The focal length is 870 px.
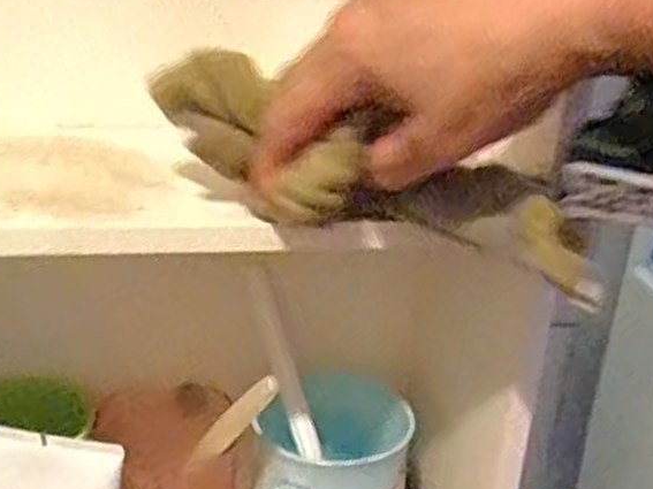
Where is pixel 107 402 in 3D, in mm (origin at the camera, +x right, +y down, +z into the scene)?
(-124, 89, 495)

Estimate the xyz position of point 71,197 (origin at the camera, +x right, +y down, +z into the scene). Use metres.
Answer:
(-0.102, -0.019, 0.355)

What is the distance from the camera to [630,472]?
121.8 cm

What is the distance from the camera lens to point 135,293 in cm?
49.4

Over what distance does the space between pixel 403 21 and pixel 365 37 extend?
0.013 metres

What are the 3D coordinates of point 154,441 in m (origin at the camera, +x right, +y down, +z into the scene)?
(-0.097, 0.111, 0.493)

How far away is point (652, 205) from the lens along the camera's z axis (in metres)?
0.276

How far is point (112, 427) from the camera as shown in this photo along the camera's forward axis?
0.494m

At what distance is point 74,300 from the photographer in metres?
0.493

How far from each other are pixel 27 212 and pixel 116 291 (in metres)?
0.162

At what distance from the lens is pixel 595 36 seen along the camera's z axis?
0.261 m

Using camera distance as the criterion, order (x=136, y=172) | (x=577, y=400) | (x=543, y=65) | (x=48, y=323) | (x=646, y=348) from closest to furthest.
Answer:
(x=543, y=65) < (x=136, y=172) < (x=48, y=323) < (x=577, y=400) < (x=646, y=348)

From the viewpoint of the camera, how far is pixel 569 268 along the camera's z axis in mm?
310

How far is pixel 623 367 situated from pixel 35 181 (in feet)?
4.662

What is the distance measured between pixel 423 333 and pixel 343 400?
70 mm

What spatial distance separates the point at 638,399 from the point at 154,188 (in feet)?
4.597

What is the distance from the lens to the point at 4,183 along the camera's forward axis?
1.186 feet

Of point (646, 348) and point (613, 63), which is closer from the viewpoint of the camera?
point (613, 63)

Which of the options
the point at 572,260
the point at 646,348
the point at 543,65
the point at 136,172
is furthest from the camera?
the point at 646,348

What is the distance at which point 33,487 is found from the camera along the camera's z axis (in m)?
0.404

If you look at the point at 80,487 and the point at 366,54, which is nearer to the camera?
the point at 366,54

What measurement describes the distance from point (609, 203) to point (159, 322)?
288 mm

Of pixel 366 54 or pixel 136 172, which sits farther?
pixel 136 172
